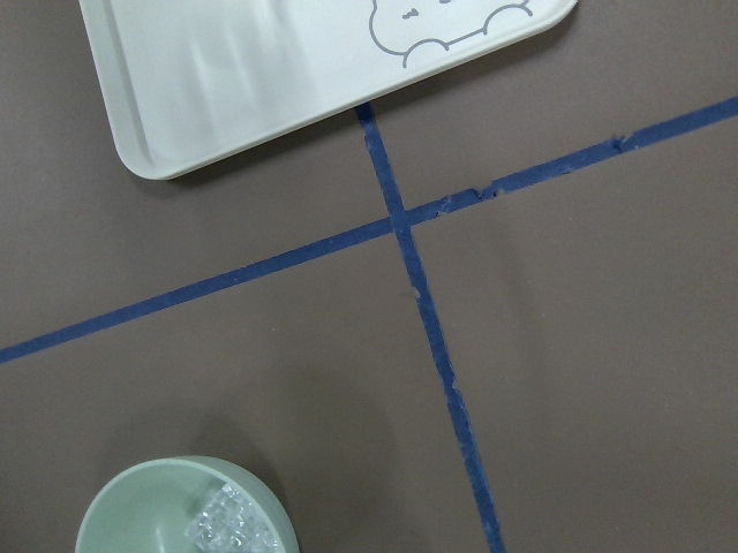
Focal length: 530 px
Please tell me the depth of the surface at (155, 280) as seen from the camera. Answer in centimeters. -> 36.2
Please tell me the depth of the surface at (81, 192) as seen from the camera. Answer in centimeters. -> 37.7
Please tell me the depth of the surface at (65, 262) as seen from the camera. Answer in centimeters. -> 37.9
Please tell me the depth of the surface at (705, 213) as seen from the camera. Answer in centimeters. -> 28.7
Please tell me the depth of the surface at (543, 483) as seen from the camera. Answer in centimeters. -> 30.3
